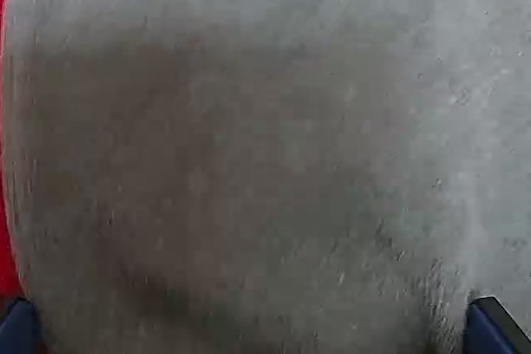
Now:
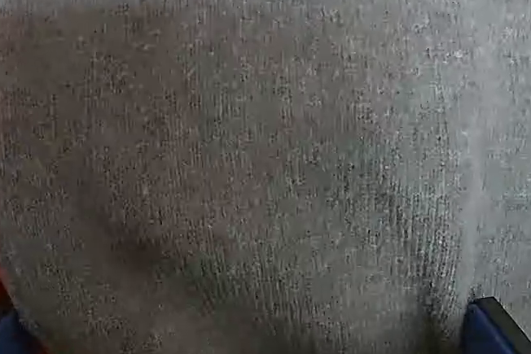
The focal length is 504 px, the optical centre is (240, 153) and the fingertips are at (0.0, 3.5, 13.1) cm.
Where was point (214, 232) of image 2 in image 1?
[222, 278]
